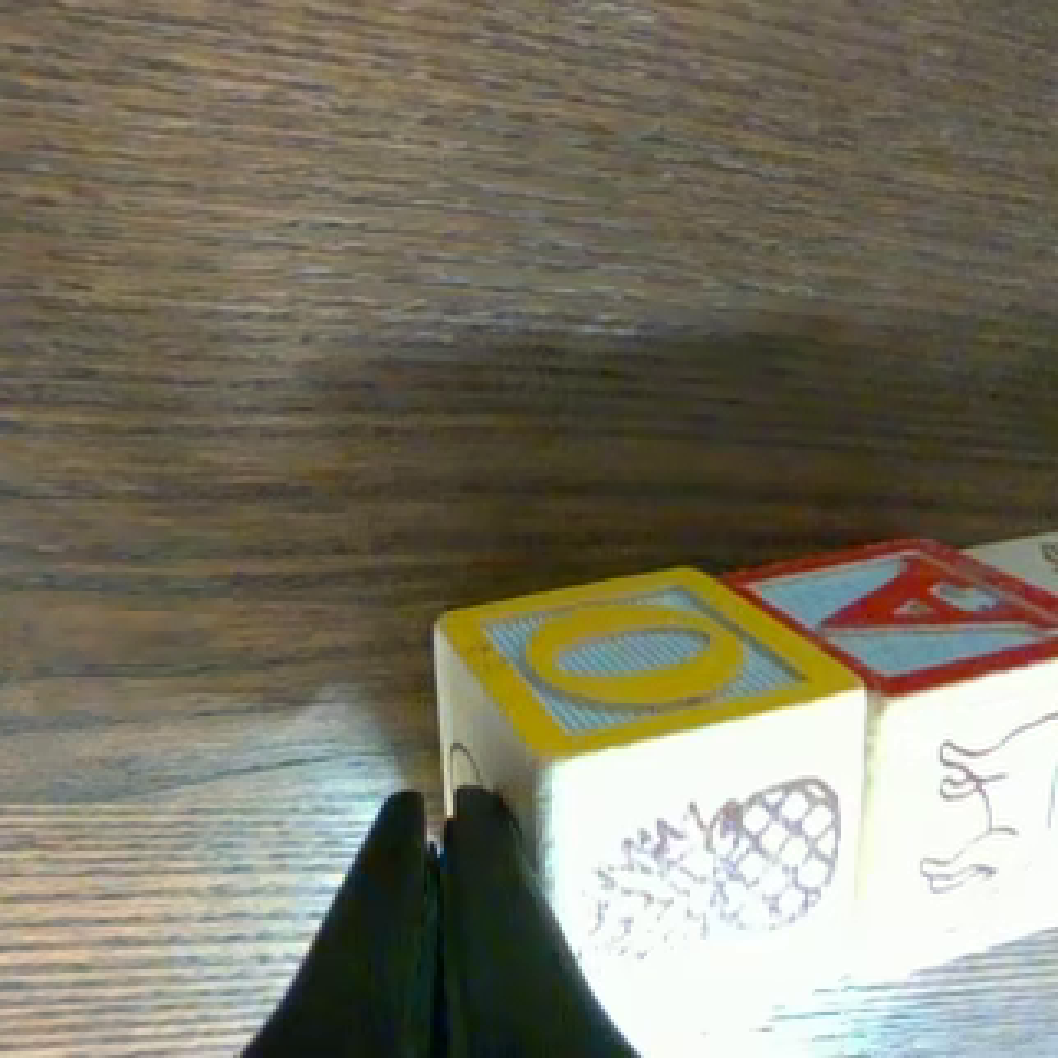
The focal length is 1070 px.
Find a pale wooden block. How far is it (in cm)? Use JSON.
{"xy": [990, 665], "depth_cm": 9.5}
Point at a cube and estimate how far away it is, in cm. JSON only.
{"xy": [655, 717], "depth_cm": 8.7}
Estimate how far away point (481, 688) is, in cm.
9.4
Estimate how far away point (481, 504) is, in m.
0.11
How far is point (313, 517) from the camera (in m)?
0.10
